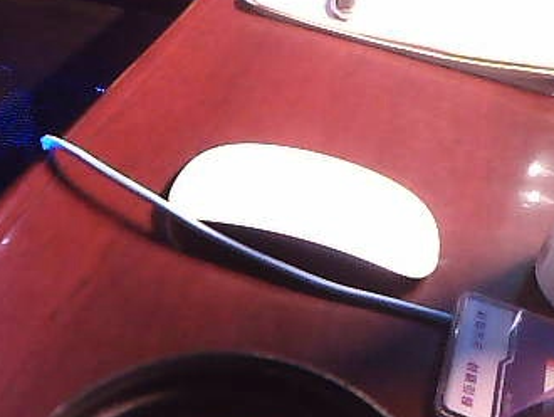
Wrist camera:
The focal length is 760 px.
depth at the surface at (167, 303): 11.0 inches
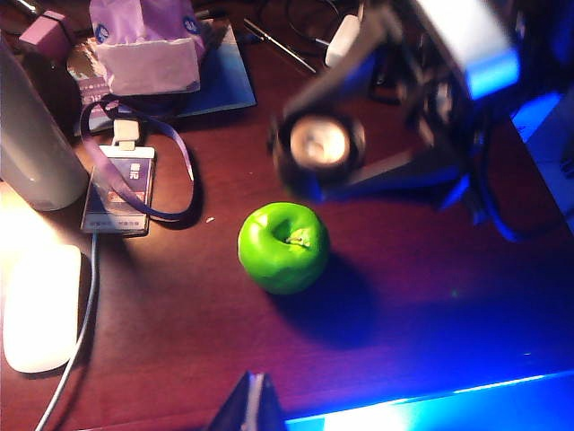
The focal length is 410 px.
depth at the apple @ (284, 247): 13.1 inches
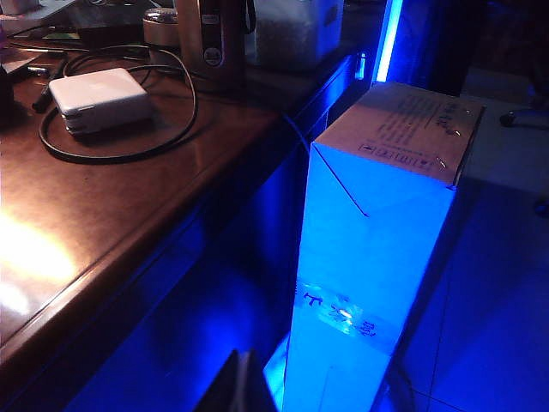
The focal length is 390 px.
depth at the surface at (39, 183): 12.4 inches
